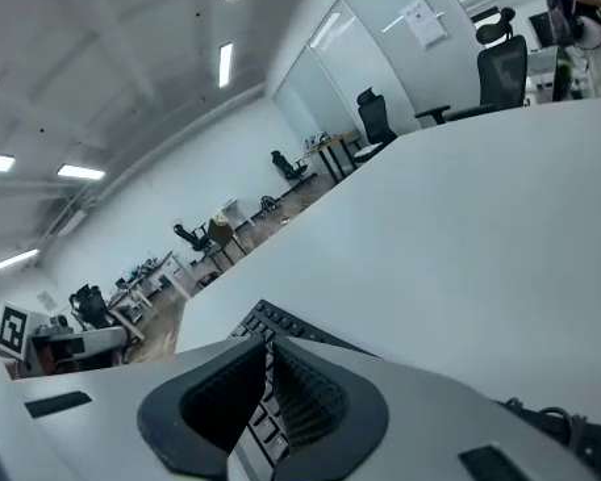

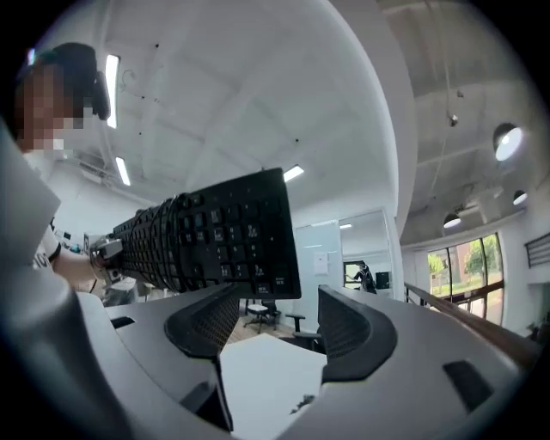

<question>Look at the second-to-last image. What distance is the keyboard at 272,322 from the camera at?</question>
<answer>Around 0.9 feet.</answer>
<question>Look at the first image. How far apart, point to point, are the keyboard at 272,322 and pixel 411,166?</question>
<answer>Around 1.6 feet.</answer>
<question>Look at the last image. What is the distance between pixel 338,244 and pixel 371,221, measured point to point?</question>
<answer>Around 2.8 feet.</answer>
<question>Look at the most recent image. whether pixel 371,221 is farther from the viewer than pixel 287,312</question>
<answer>No.</answer>
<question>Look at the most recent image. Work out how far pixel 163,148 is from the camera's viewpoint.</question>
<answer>Around 8.7 feet.</answer>
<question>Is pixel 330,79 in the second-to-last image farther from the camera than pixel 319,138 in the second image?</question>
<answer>Yes.</answer>
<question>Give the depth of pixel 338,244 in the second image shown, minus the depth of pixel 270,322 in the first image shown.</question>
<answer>7.5 feet.</answer>
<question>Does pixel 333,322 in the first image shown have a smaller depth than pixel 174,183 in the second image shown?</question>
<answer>Yes.</answer>
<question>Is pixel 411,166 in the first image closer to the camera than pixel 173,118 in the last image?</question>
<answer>Yes.</answer>
